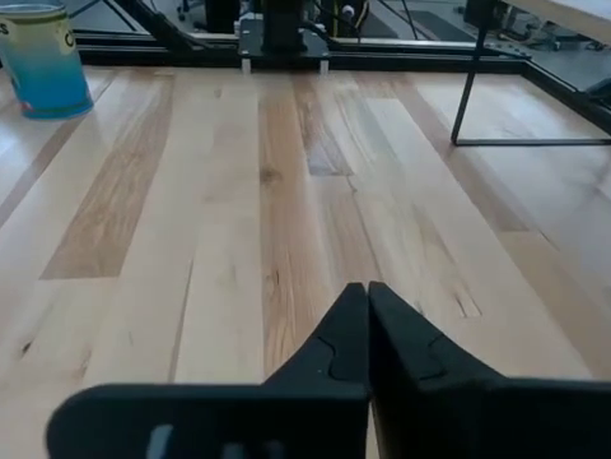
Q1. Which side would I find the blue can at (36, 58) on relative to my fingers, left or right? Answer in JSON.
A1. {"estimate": "left"}

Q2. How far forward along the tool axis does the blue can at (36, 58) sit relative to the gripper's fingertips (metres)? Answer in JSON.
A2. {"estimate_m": 0.307}

